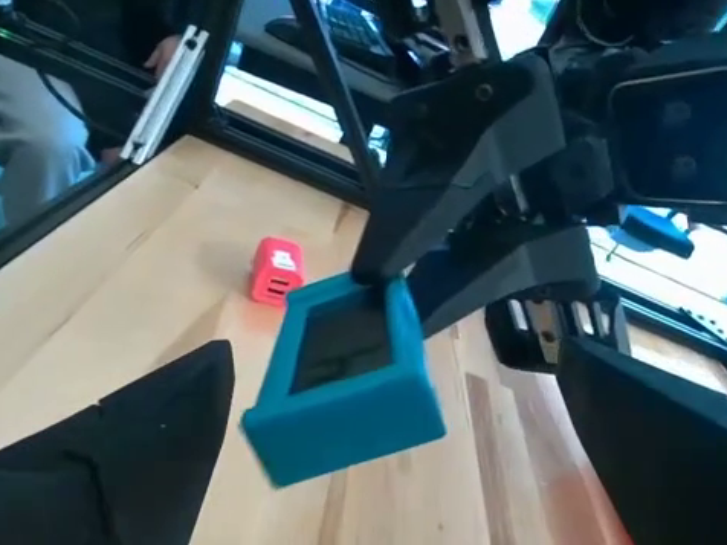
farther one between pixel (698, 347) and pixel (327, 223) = Pixel (698, 347)
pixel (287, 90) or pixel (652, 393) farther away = Pixel (287, 90)
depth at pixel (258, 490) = 9.6 inches
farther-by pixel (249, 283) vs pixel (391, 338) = 10.5 inches
